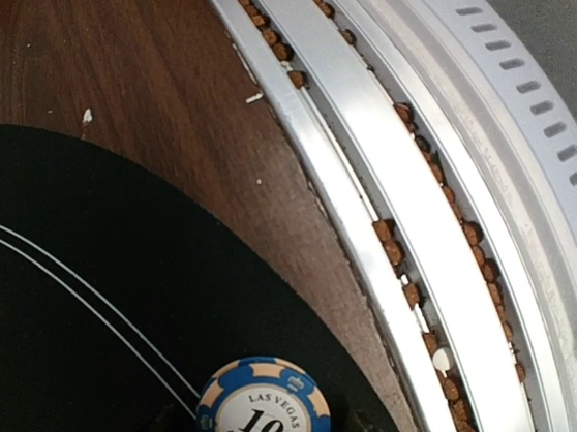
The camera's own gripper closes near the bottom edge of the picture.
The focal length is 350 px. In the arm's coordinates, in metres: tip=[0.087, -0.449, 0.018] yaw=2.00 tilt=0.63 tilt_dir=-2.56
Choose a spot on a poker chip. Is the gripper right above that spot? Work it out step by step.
Poker chip: pixel (264, 418)
Going straight down, the gripper lands at: (258, 428)
Error right in the picture ~ 0.002 m
Error up in the picture ~ 0.005 m
Picture right, in the arm's axes = (cos(yaw), sin(yaw)) = (cos(2.00), sin(2.00)) = (-0.416, 0.909)
Picture up, in the arm's axes = (-sin(yaw), cos(yaw)) = (-0.909, -0.416)
Move = error right * picture right + error up * picture up = 0.002 * (-0.416, 0.909) + 0.005 * (-0.909, -0.416) = (-0.005, 0.000) m
New position = tip + move = (0.087, -0.449) + (-0.005, 0.000) = (0.082, -0.449) m
Length of the move = sqrt((-0.005)**2 + 0.000**2) = 0.005 m
Lined up (within 0.02 m)? 0.005 < 0.02, so yes
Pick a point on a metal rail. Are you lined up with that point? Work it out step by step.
Metal rail: pixel (396, 187)
Going straight down, the gripper lands at: (258, 428)
Error right in the picture ~ 0.046 m
Error up in the picture ~ 0.075 m
Picture right, in the arm's axes = (cos(yaw), sin(yaw)) = (cos(2.00), sin(2.00)) = (-0.416, 0.909)
Picture up, in the arm's axes = (-sin(yaw), cos(yaw)) = (-0.909, -0.416)
Move = error right * picture right + error up * picture up = 0.046 * (-0.416, 0.909) + 0.075 * (-0.909, -0.416) = (-0.087, 0.011) m
New position = tip + move = (0.087, -0.449) + (-0.087, 0.011) = (0.000, -0.438) m
Length of the move = sqrt((-0.087)**2 + 0.011**2) = 0.088 m
Lined up (within 0.02 m)? 0.088 >= 0.02, so no
